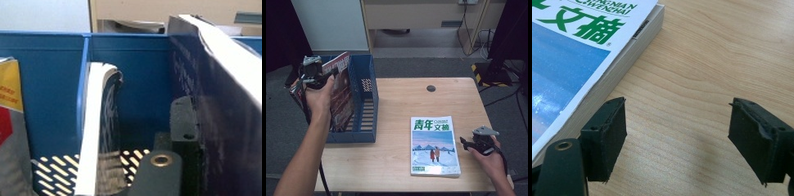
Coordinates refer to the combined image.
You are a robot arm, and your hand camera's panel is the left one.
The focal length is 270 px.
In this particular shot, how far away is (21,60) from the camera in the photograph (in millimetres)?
205

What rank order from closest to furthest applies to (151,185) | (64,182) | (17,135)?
(151,185) < (17,135) < (64,182)

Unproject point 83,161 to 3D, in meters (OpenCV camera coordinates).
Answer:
(-0.020, 0.027, 0.116)

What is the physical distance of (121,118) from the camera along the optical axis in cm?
24.7

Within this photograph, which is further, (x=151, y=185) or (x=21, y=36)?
(x=21, y=36)

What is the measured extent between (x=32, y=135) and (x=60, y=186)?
0.090m

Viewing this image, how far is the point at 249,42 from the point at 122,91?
0.115 meters

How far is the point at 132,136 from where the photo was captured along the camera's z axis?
0.265 meters

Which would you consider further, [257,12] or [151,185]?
[257,12]

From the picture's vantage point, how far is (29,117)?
0.781 feet

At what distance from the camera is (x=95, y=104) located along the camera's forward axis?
0.162 metres

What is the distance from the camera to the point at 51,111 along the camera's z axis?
0.777 feet

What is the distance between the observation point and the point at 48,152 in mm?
272

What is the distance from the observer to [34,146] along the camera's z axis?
0.863 feet

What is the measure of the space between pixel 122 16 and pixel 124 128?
129.1 cm

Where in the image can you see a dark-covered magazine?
(256, 140)

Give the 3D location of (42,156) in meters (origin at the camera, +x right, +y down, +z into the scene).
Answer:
(-0.085, 0.057, 0.275)
